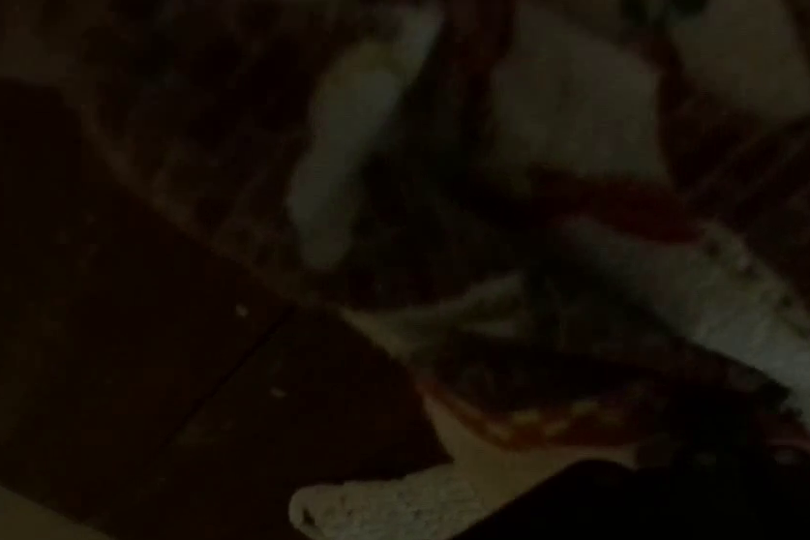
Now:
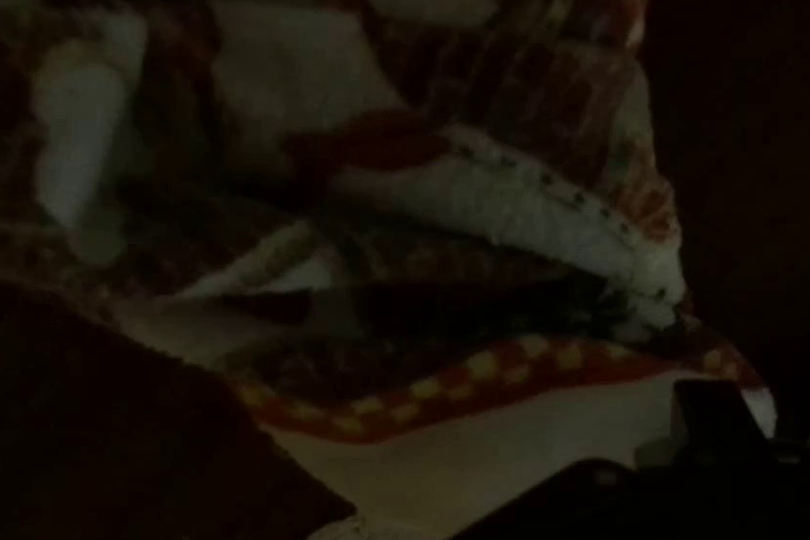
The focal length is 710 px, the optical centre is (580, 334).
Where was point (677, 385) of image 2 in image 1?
moved
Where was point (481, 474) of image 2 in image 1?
out of view
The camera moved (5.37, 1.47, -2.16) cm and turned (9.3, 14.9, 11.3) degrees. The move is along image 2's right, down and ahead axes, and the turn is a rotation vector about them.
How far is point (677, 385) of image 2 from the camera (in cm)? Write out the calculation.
In image 1: it moved, so can't triangulate
Depth by eye ≈ 16.3 cm
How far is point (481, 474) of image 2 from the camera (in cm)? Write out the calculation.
In image 1: out of view, so can't triangulate
Depth by eye ≈ 16.8 cm
